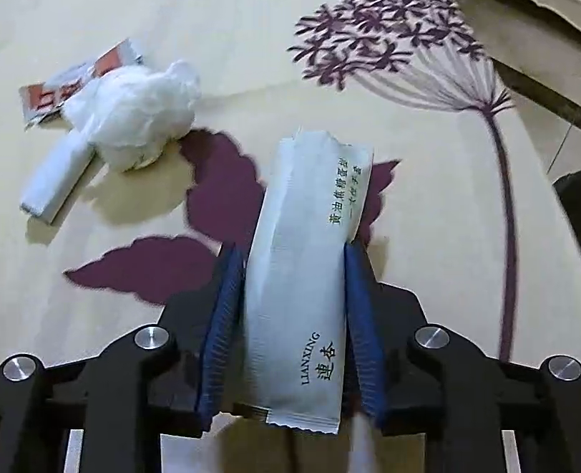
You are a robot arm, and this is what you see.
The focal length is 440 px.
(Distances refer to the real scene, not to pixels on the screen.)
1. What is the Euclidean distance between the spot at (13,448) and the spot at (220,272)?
Approximately 0.067 meters.
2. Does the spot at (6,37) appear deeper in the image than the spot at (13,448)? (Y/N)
Y.
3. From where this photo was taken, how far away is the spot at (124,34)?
Approximately 0.237 meters.
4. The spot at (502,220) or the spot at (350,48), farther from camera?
The spot at (350,48).
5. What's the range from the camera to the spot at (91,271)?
Approximately 0.155 meters.
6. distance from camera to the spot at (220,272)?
Approximately 0.110 meters.
